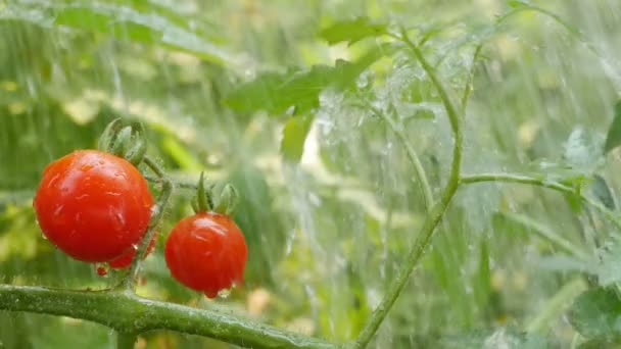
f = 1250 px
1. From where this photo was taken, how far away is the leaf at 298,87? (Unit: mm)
About 302 millimetres.
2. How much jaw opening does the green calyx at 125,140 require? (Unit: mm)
About 11 millimetres.
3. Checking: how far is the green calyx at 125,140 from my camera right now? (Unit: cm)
About 29.2 centimetres.
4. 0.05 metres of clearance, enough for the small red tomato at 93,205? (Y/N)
Y.
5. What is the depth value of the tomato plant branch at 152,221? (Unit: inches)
About 11.2 inches.
